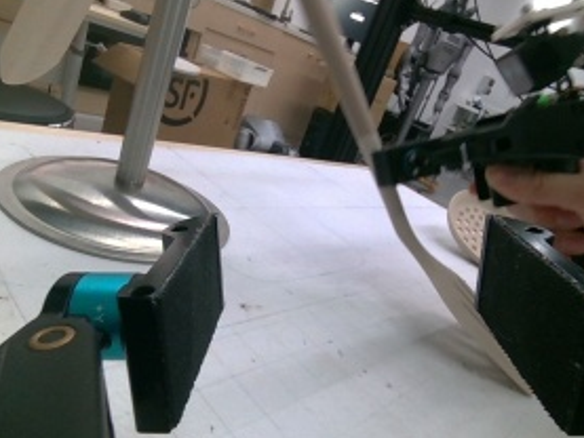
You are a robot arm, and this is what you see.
point 184,203 camera distance: 332 millimeters
depth to point 165,68: 290 millimeters
distance camera to point 515,211: 279 millimeters
point 184,203 ↔ point 424,102 distance: 3587 millimeters
